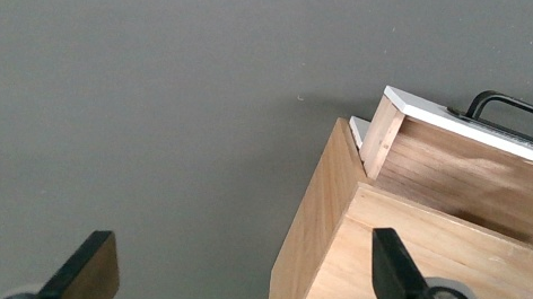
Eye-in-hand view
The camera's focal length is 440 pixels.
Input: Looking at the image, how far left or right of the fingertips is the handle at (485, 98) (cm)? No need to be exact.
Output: Right 20 centimeters
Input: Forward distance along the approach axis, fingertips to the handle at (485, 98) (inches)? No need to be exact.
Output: 10 inches
